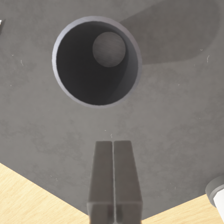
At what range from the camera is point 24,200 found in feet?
6.081

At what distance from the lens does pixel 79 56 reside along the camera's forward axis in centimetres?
17.0

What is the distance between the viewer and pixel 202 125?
25.6 cm

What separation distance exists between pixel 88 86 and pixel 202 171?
10.95 inches

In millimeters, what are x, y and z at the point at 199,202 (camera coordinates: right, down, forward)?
(852, 881, 1574)

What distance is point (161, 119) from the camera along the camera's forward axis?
25.7 centimetres

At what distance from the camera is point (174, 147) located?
283 millimetres

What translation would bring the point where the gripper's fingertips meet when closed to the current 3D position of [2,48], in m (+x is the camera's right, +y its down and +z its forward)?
(-0.158, -0.114, 0.125)

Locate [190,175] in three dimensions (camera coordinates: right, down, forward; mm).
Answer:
(152, 123, 313)

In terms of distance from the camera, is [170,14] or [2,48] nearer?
[170,14]

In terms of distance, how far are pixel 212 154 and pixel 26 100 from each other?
33.4cm

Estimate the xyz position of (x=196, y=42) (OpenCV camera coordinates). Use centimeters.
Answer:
(10.5, -8.6, 20.0)

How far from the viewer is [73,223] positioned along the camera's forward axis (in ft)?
6.557

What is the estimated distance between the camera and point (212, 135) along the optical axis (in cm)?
26.4

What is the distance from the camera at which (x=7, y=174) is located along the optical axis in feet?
5.366

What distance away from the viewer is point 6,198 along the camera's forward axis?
186.5 centimetres

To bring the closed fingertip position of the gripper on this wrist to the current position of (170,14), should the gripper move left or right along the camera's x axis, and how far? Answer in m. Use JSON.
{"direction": "right", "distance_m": 0.068}

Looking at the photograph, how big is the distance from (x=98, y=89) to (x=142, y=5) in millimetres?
114

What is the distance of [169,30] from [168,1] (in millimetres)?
30

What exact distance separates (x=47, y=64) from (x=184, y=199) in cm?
38.1

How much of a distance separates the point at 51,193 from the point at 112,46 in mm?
364
